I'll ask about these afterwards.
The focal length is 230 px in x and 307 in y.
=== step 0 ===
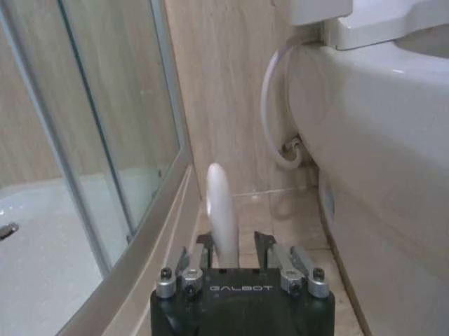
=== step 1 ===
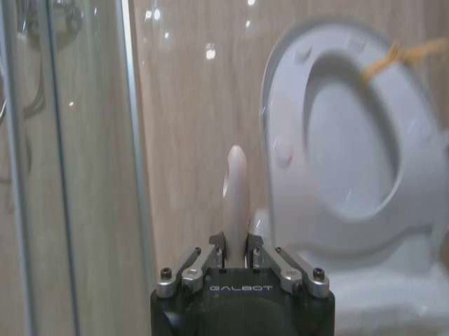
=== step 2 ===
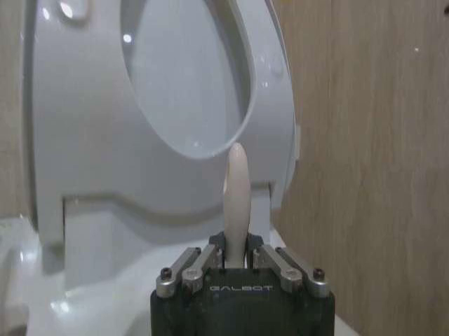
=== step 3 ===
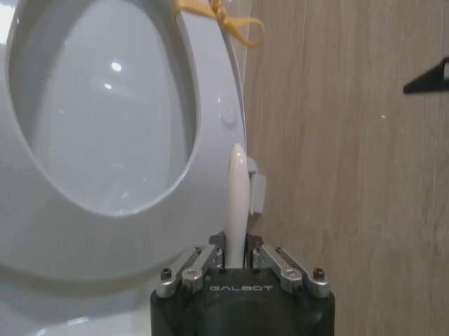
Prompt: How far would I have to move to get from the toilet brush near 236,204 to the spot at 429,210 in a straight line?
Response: Just about 474 mm.

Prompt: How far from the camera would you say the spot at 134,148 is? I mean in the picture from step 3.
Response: Depth: 345 mm.

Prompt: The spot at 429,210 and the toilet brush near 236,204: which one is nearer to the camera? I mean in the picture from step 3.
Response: The toilet brush near 236,204 is closer to the camera.

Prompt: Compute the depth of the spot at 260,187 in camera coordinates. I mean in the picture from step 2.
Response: Somewhere near 373 mm.

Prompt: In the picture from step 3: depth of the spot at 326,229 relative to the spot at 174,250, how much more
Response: Around 316 mm deeper.

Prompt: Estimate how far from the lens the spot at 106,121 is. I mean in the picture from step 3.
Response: I'd estimate 325 mm.

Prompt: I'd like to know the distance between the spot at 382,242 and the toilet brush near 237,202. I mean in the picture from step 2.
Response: Best guess: 608 mm.

